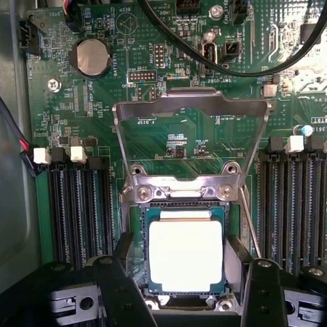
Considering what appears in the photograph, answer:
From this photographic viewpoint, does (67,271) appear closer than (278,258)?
Yes

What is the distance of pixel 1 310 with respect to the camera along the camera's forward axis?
0.237ft

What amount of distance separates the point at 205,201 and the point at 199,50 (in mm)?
85

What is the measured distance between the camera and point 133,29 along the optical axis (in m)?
0.152

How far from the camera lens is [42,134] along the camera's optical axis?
159 millimetres

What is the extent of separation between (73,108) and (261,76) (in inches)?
4.33

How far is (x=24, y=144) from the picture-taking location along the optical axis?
0.480 feet

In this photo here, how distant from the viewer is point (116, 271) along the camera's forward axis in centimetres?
9.4

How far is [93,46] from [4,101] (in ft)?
0.187

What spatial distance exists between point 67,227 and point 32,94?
8.3cm

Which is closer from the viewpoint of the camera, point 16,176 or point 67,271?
point 67,271

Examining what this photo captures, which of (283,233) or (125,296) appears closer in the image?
(125,296)

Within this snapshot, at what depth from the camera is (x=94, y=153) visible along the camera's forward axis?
0.160m

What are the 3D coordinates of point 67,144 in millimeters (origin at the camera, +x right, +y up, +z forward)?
(-58, 12, 159)

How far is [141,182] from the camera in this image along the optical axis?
0.505 feet

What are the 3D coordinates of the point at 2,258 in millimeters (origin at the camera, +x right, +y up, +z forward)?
(-82, -48, 133)

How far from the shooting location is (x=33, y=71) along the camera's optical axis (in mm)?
156
